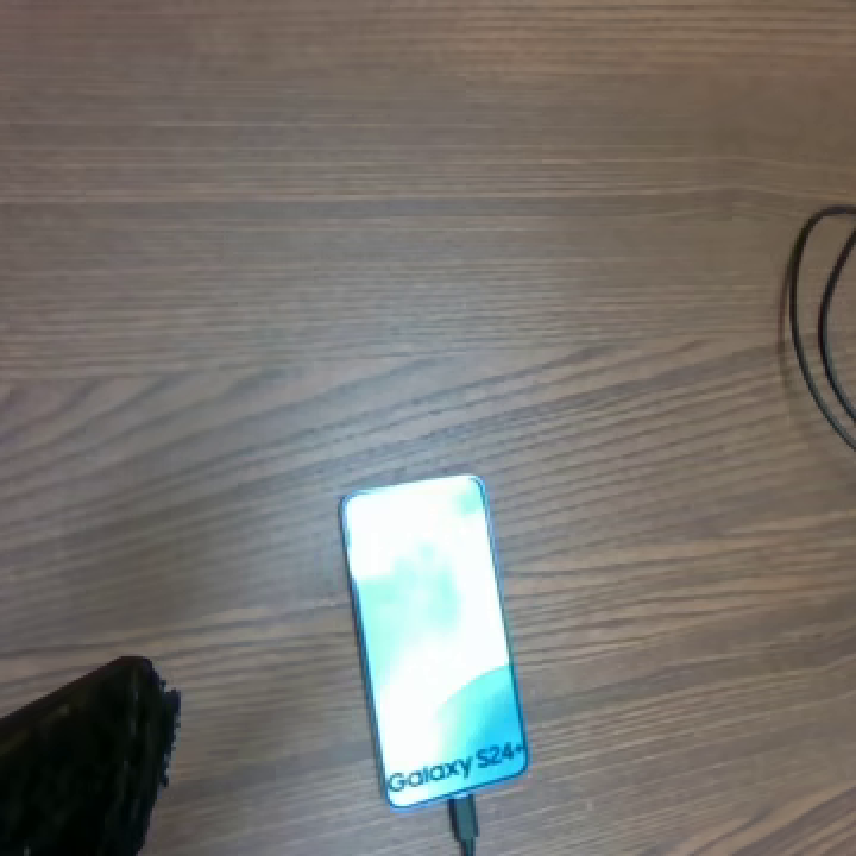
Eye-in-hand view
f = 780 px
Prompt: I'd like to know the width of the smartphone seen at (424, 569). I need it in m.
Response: 0.074 m

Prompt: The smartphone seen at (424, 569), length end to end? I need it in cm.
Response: 15.9 cm

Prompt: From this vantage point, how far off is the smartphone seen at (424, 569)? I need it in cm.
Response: 40.2 cm

